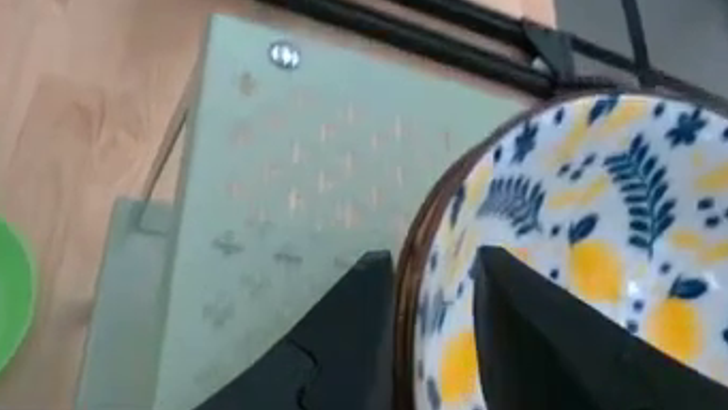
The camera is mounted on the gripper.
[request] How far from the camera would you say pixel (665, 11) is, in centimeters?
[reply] 247.0 cm.
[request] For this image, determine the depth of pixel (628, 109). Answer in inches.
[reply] 5.4 in.
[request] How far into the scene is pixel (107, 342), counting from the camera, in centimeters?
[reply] 27.3 cm.
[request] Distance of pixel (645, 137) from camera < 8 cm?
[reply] No.
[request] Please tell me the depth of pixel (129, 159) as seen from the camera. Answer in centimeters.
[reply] 47.1 cm.
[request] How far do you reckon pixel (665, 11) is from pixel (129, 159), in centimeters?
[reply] 246.2 cm.
